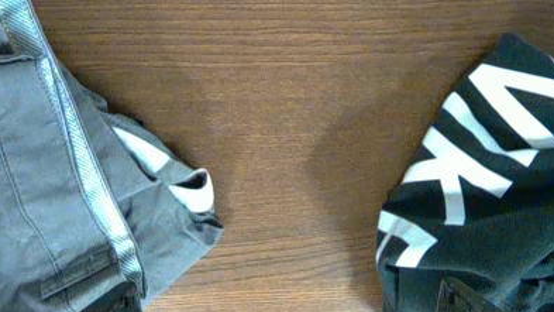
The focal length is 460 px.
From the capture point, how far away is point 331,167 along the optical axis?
13.99 inches

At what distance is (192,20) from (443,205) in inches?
8.88

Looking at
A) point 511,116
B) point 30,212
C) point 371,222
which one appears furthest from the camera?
point 371,222

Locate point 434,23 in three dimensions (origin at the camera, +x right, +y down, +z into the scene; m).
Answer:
(0.120, -0.101, 0.340)

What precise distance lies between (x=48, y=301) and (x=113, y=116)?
12.4 centimetres

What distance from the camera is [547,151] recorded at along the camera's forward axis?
0.304 m

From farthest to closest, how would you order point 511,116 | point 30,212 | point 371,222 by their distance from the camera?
point 371,222 → point 511,116 → point 30,212

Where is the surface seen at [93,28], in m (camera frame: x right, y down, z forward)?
(-0.134, -0.093, 0.338)

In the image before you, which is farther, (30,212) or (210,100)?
(210,100)

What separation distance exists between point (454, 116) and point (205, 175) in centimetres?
18.7

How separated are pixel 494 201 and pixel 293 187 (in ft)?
0.474

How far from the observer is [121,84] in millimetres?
344

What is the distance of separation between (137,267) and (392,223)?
0.181m

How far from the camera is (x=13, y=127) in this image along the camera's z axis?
10.61 inches

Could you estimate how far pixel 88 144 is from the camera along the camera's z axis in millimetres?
290

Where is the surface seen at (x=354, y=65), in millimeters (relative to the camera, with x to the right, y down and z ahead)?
(59, -69, 344)

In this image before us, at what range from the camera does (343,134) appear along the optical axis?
0.352 metres

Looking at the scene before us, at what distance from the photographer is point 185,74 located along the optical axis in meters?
0.343

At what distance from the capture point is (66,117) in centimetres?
28.2

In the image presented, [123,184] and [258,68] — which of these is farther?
[258,68]

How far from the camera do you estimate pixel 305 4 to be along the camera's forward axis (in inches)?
13.27

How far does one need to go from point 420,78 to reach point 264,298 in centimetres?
21.2
